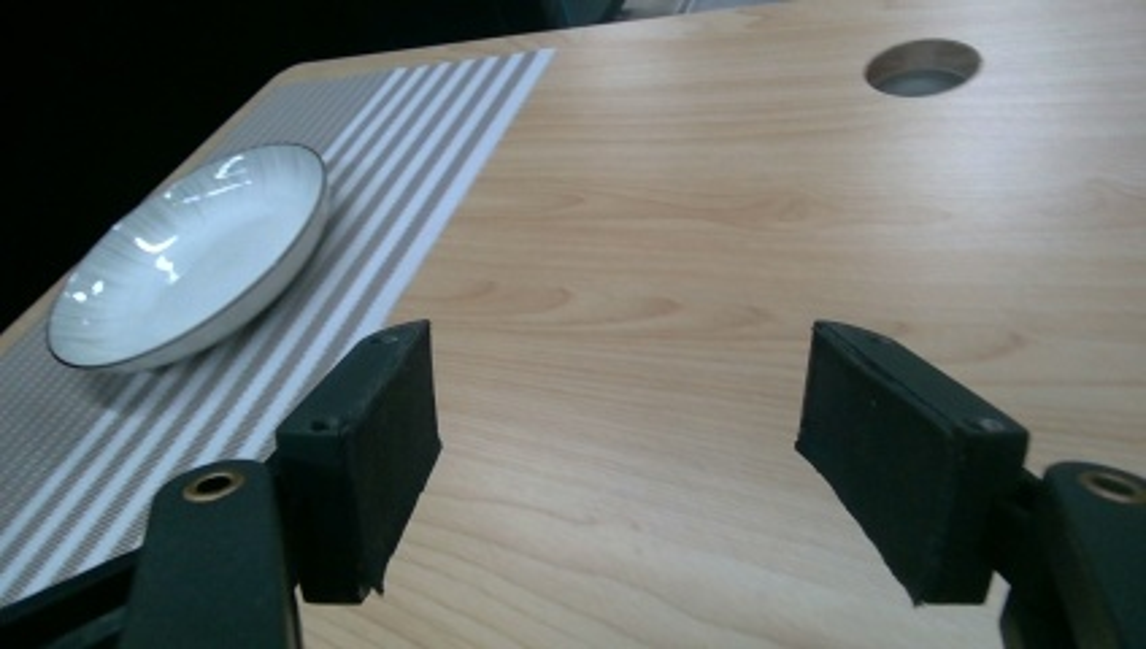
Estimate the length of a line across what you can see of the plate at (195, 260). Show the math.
True size ≈ 17.4 cm
Opposite edges: (67, 363), (321, 161)
Size in pixels = √((321 − 67)² + (363 − 161)²) = 325 px
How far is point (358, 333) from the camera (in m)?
0.294
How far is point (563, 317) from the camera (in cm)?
25.9
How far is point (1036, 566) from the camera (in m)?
0.063
